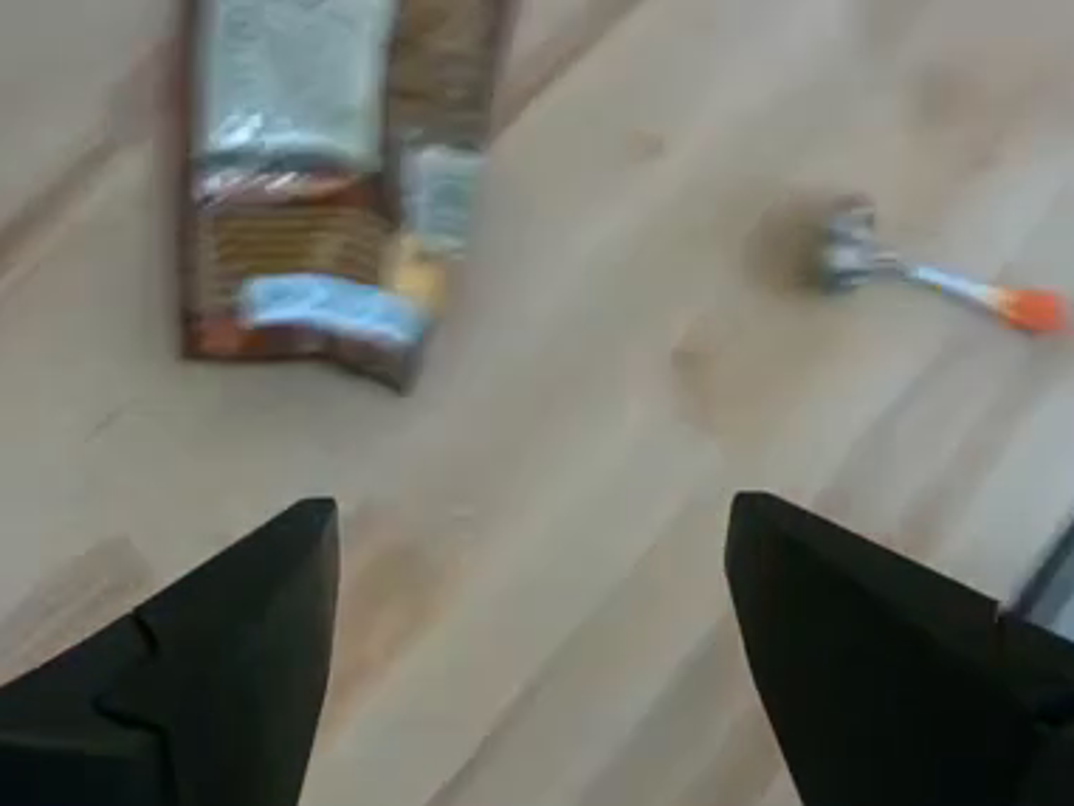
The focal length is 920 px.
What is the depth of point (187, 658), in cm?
6.7
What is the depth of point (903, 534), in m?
0.35
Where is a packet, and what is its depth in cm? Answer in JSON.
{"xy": [336, 139], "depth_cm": 19.4}
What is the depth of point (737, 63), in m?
0.27
